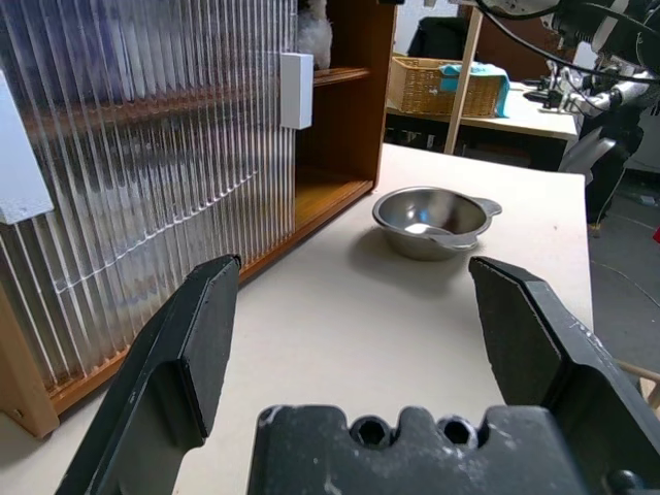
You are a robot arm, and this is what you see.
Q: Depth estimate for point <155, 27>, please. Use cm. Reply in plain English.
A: The camera depth at point <155, 27> is 23 cm.
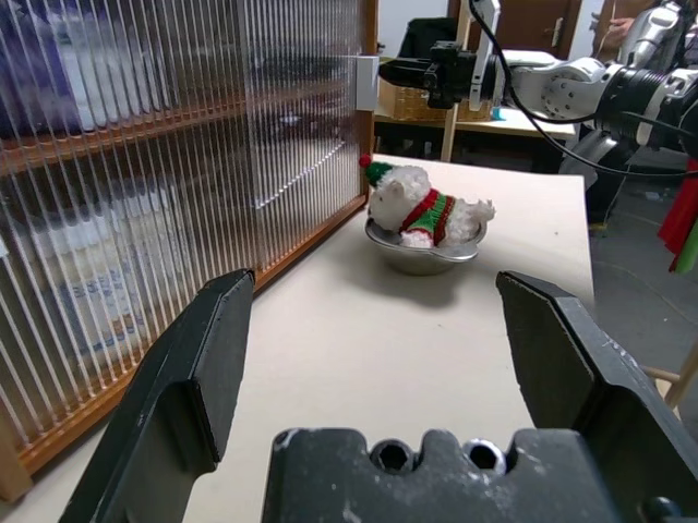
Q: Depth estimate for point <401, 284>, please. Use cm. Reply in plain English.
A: The camera depth at point <401, 284> is 41 cm.
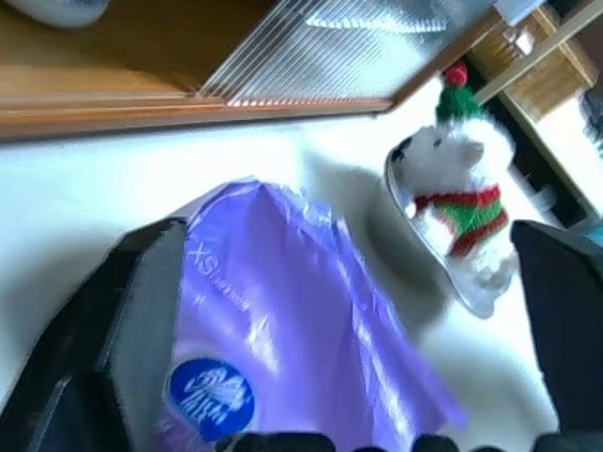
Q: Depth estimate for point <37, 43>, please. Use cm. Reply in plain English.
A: The camera depth at point <37, 43> is 23 cm.
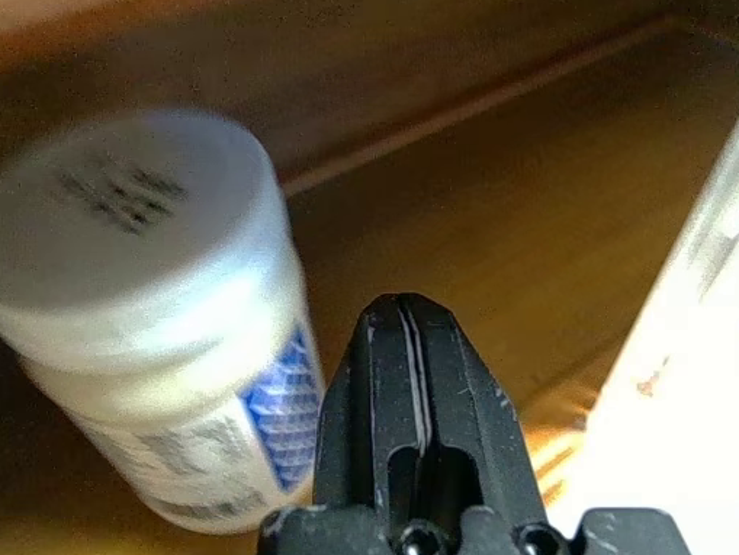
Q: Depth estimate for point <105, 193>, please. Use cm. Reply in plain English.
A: The camera depth at point <105, 193> is 10 cm.
